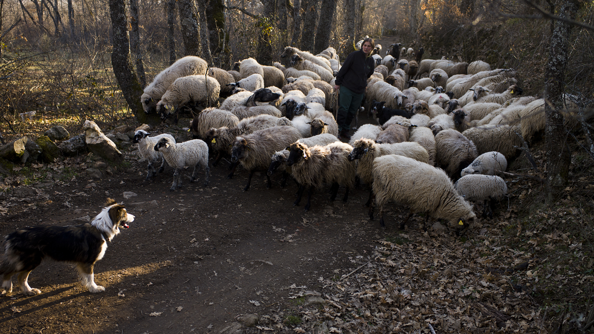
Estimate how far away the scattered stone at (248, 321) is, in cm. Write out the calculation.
Endpoints: (236, 318), (258, 318)
True span: about 30.6 cm
Apparent span = 258 - 236 = 22 px
Focal length: about 350 px
Distance = focal length * true span / apparent span = 350 * 30.6 / 22 = 486.8 cm
